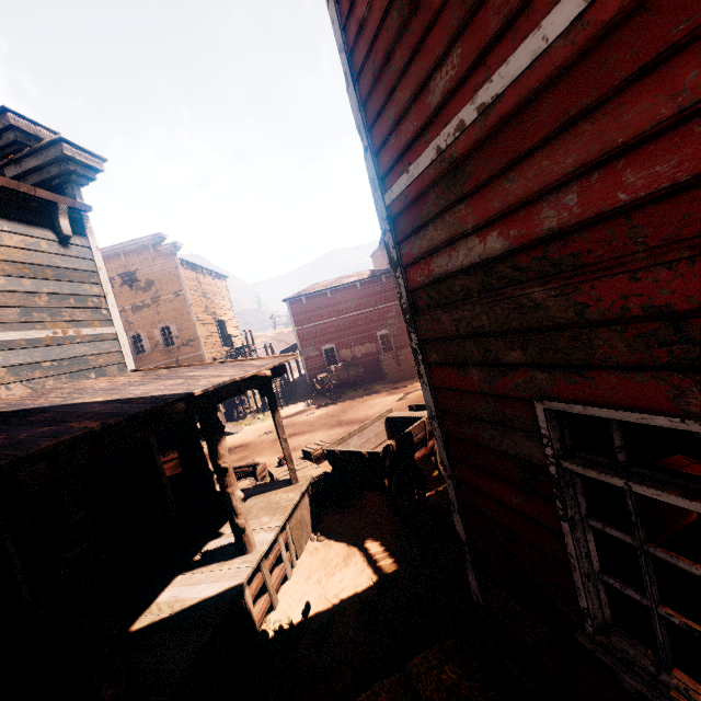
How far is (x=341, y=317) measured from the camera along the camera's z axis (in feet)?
80.0

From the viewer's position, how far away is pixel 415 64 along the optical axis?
2.28m

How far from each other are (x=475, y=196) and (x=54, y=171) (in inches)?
280

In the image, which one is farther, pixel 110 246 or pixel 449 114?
pixel 110 246

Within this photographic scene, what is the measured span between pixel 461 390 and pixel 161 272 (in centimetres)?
2419

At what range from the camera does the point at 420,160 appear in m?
2.46

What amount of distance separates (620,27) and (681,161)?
543 millimetres

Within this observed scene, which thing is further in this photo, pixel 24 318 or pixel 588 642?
pixel 24 318

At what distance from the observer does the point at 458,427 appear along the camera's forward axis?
9.60ft

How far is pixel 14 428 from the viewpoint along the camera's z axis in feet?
9.92

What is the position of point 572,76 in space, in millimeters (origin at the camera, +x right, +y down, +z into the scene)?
(912, -1128, 1440)

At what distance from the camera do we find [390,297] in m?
24.2

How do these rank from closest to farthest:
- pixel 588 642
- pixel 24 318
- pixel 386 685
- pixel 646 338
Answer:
pixel 646 338, pixel 588 642, pixel 386 685, pixel 24 318

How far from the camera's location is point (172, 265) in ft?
73.5

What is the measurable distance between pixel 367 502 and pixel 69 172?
8.62 meters

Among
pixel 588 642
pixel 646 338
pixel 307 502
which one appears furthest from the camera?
pixel 307 502

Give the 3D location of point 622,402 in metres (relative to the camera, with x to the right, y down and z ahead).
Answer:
(1.23, 0.24, 1.59)

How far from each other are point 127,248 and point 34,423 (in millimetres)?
23150

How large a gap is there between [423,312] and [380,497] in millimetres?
6536

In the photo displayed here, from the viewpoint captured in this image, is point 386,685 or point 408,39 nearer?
point 408,39

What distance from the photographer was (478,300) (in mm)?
2301

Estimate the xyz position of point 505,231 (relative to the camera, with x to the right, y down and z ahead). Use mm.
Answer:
(865, -663, 1955)

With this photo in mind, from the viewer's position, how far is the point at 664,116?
1196 mm
